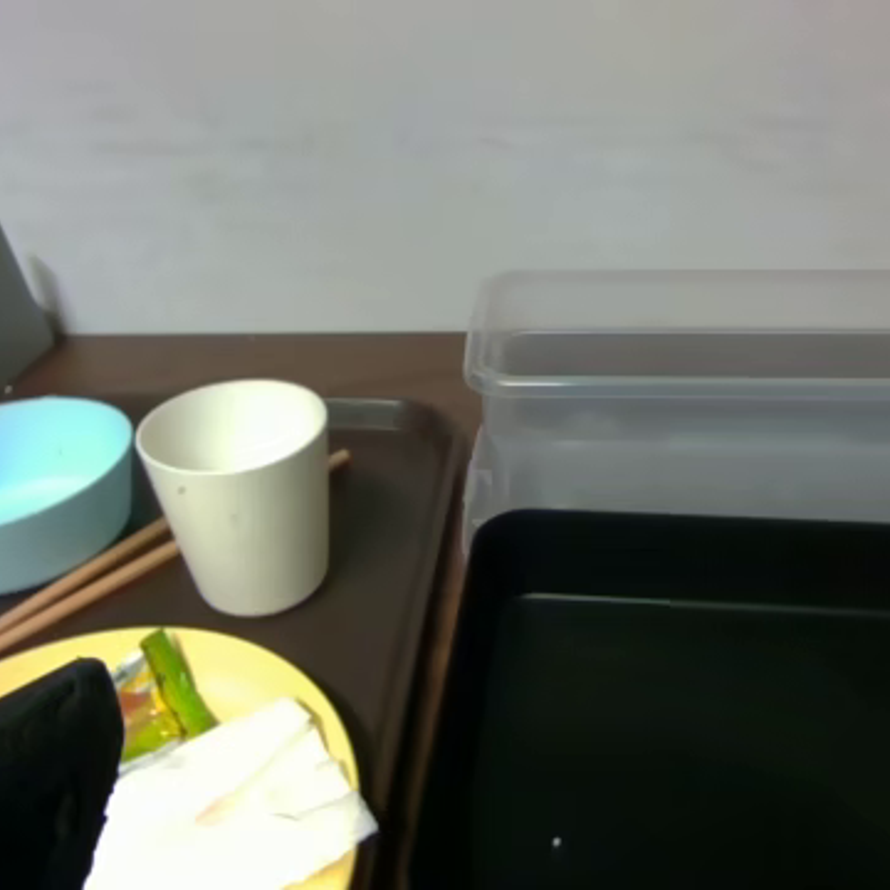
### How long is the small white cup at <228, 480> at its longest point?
Approximately 0.101m.

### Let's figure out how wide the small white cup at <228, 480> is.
Approximately 0.064m.

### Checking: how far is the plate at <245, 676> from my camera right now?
Approximately 0.308m.

